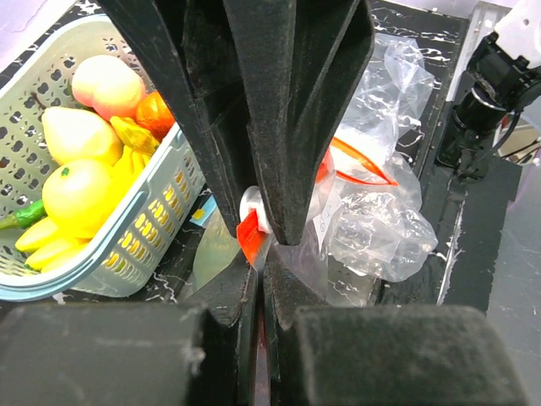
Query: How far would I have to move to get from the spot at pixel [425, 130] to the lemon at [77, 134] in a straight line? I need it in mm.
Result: Roughly 475 mm.
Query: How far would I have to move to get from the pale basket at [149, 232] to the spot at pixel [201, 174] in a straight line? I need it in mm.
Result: Roughly 119 mm.
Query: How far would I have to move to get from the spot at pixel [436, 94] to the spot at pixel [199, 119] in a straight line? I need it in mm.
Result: Roughly 557 mm.
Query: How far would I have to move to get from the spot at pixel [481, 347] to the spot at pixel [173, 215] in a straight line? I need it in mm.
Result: Roughly 381 mm.
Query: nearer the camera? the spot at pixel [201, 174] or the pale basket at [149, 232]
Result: The pale basket at [149, 232].
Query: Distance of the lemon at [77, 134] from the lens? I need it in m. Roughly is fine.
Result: Roughly 0.36 m.
